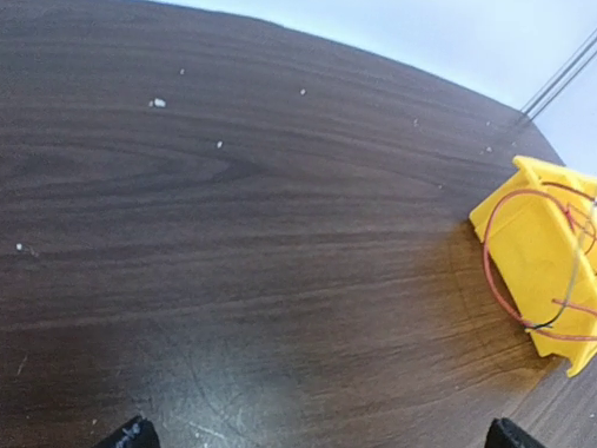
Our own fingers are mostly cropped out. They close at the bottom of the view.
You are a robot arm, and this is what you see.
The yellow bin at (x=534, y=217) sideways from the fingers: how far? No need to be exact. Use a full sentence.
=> The side-to-side move that centers the gripper on the yellow bin is 0.17 m right.
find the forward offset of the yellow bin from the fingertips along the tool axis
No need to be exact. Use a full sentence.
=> The gripper's remaining advance to be level with the yellow bin is 0.21 m.
